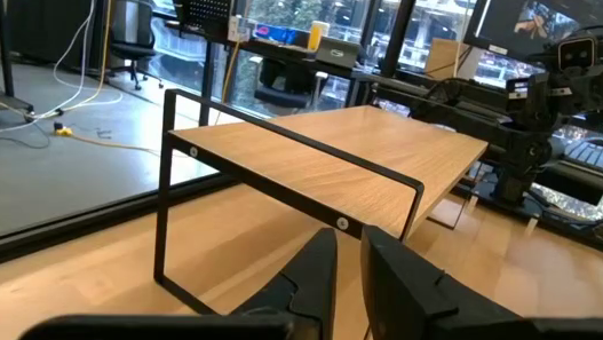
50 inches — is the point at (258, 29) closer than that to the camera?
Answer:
nope
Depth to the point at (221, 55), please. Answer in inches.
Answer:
approx. 138.6 inches
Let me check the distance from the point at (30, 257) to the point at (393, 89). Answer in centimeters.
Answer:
approx. 103.8 centimeters
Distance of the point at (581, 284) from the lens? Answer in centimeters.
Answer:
approx. 50.4 centimeters
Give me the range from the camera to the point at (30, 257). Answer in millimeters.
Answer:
approx. 340 millimeters
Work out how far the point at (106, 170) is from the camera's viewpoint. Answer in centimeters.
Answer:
approx. 227.1 centimeters
